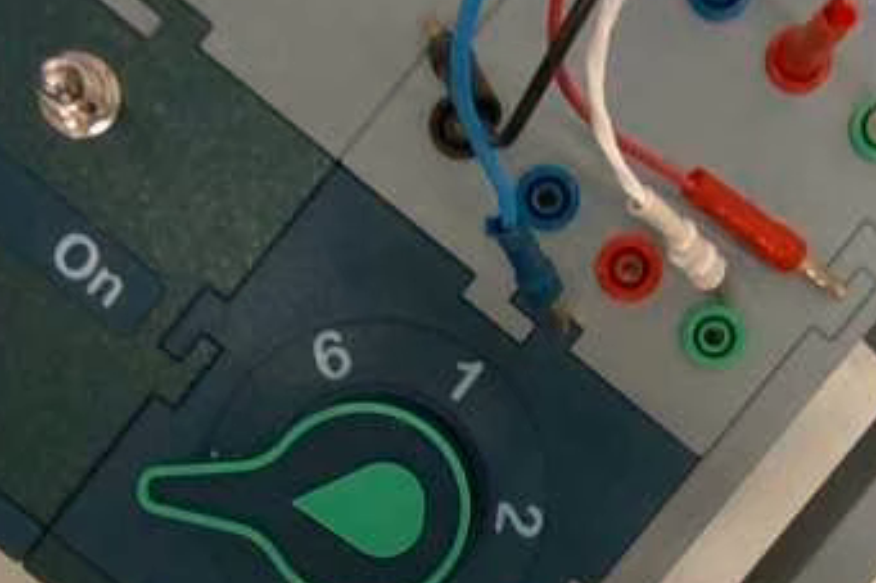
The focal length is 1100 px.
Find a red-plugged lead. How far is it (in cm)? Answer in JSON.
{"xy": [753, 227], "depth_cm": 22.4}
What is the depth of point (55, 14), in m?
0.224
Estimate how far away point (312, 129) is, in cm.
22.8
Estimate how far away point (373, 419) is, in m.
0.213
